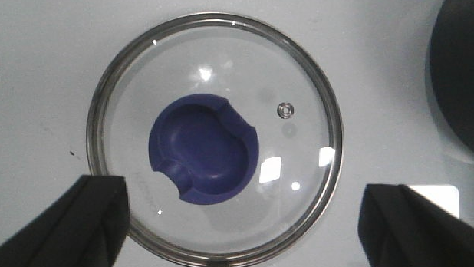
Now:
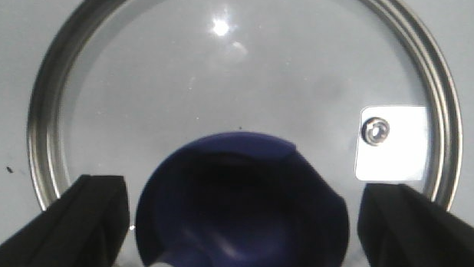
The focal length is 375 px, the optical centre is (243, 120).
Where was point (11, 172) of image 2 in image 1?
[73, 154]
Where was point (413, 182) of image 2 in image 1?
[322, 152]
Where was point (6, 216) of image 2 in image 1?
[65, 186]
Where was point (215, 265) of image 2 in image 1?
[191, 173]
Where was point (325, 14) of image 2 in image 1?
[258, 52]
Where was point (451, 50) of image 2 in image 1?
[332, 69]
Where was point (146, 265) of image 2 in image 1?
[153, 168]
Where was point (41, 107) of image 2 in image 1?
[95, 111]
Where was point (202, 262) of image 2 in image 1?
[184, 171]
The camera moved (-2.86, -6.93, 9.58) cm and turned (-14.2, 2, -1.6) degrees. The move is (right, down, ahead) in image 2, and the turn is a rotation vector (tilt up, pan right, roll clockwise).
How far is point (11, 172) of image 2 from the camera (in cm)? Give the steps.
Same point in image 1: (73, 154)
Lens distortion: small
With the camera's turn undone = (73, 154) rotated by (14.2, -2, 1.6) degrees = (56, 55)
Shift in y = 55 - 172 = -117 px
Pixels from centre = 55 - 120 = -65 px
Depth = (focal length * move down - pixels from centre * move ahead) / shift = (375 * (-6.93) - (-65) * 9.58) / (-117) = (-2598.75 - (-622.7)) / (-117) = -1976.05 / (-117) = 16.9 cm
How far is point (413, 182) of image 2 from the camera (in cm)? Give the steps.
Same point in image 1: (322, 152)
Lens distortion: small
With the camera's turn undone = (322, 152) rotated by (14.2, -2, 1.6) degrees = (309, 61)
Shift in y = 61 - 182 = -121 px
Pixels from centre = 61 - 120 = -59 px
Depth = (focal length * move down - pixels from centre * move ahead) / shift = (375 * (-6.93) - (-59) * 9.58) / (-121) = (-2598.75 - (-565.22)) / (-121) = -2033.53 / (-121) = 16.8 cm
